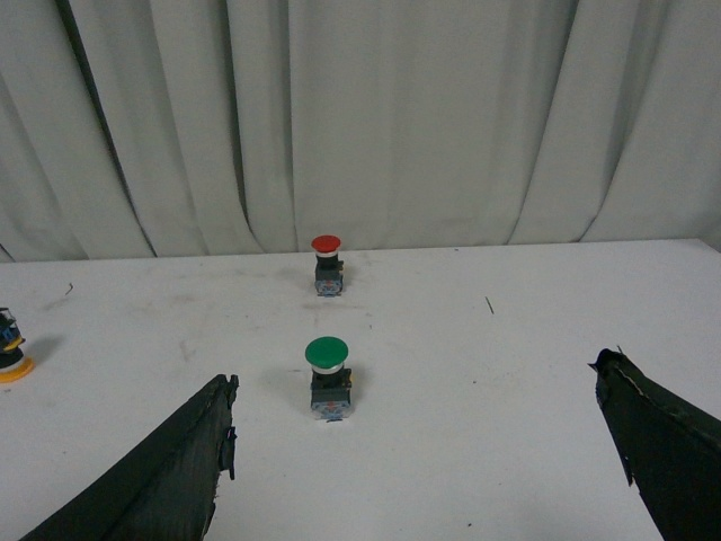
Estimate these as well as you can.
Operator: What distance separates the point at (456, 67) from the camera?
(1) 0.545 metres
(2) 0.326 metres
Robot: (1)
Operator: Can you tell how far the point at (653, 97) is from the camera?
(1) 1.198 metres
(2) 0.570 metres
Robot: (2)
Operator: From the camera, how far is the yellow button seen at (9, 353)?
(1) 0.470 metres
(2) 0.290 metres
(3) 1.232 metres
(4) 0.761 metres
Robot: (1)
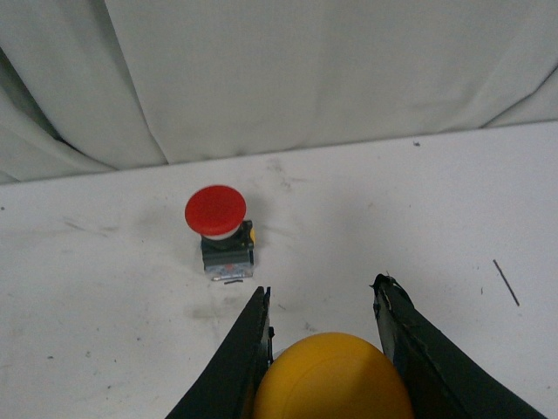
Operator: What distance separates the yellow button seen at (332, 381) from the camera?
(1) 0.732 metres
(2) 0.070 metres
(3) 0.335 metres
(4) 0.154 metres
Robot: (2)
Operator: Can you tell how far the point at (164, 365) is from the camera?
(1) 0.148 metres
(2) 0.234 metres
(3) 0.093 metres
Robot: (2)
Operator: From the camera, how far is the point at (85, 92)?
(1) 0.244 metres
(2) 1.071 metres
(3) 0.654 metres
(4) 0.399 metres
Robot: (1)
